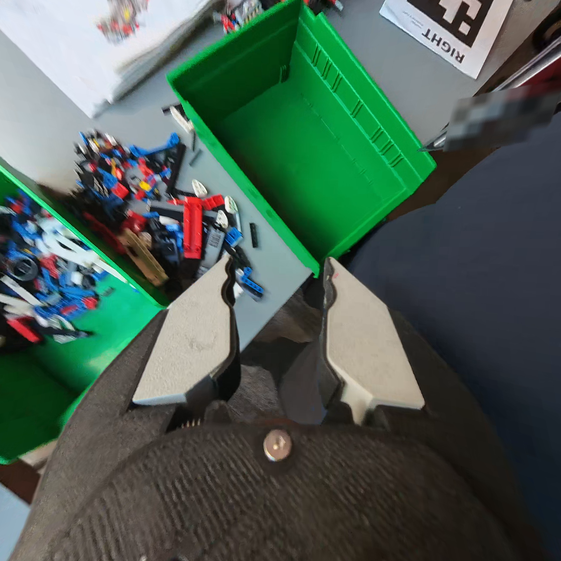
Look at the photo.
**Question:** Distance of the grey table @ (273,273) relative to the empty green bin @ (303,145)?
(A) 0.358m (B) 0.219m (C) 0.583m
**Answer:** B

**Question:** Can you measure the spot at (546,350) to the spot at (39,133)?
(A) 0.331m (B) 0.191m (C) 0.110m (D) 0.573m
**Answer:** D

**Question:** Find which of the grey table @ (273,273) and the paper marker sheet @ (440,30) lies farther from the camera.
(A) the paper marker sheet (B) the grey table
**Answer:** A

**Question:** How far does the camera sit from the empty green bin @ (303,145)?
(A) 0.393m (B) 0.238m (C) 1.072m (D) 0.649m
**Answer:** A

